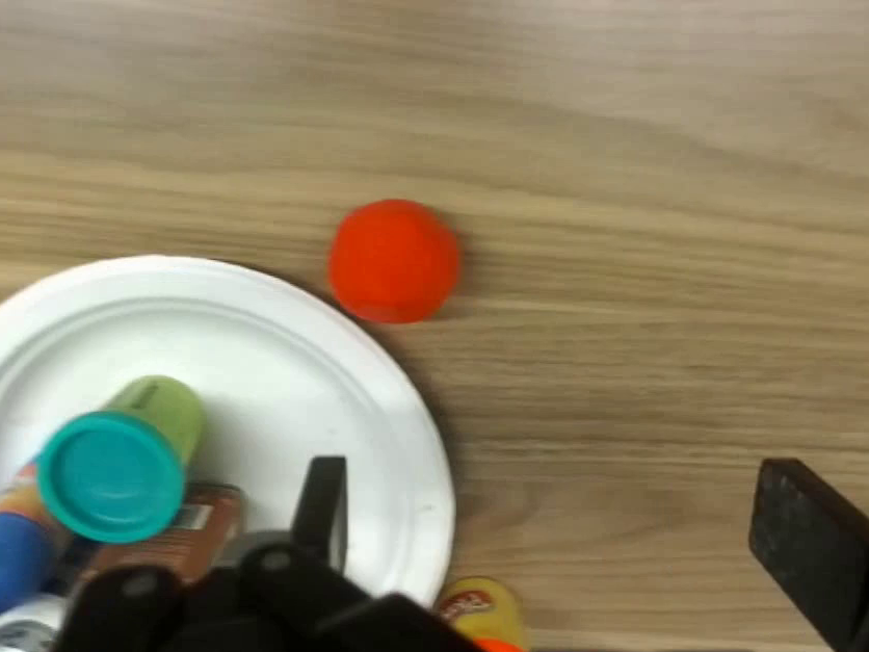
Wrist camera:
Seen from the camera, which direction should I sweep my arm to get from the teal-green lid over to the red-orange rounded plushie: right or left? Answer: right
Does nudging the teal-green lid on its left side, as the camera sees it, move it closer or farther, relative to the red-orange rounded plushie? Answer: closer
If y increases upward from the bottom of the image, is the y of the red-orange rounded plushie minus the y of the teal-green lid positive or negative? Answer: positive
